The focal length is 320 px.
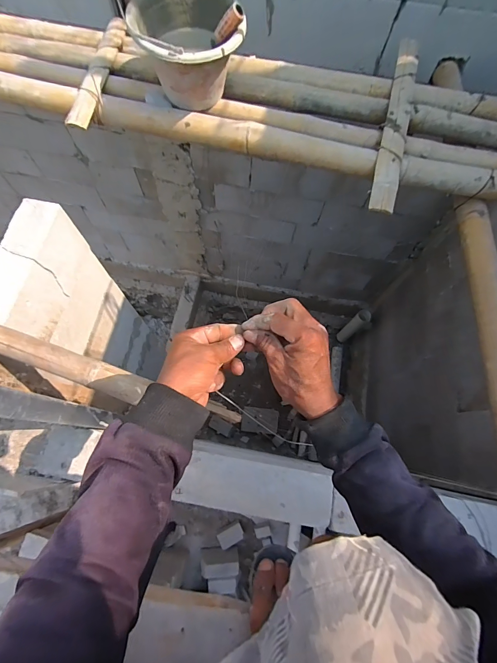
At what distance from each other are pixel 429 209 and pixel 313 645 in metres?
1.966

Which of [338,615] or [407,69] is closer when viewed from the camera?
[338,615]

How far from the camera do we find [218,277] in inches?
105.23

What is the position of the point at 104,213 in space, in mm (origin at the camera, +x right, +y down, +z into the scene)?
(-1007, -830, 2219)

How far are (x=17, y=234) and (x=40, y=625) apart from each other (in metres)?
0.905

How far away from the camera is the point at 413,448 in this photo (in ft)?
5.610

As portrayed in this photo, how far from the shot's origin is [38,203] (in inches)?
33.84

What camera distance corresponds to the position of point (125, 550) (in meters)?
0.241

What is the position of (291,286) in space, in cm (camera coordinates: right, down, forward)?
(36.6, -38.5, 270.5)

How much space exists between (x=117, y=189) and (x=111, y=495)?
6.872 feet

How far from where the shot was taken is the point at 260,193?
1.758 m

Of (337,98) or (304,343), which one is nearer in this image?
(304,343)

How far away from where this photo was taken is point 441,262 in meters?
1.631

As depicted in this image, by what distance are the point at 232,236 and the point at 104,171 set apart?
836 millimetres

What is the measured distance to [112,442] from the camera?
0.899ft

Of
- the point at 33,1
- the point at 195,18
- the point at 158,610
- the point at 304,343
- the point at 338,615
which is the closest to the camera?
the point at 338,615

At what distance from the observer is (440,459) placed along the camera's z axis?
1.438m

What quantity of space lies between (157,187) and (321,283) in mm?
1415

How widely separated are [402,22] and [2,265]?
1.389 m

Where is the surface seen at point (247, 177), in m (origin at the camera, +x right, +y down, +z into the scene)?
(-0.006, -0.810, 1.670)

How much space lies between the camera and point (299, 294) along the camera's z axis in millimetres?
2758

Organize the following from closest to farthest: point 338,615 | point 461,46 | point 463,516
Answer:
point 338,615
point 463,516
point 461,46

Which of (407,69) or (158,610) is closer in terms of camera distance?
(158,610)
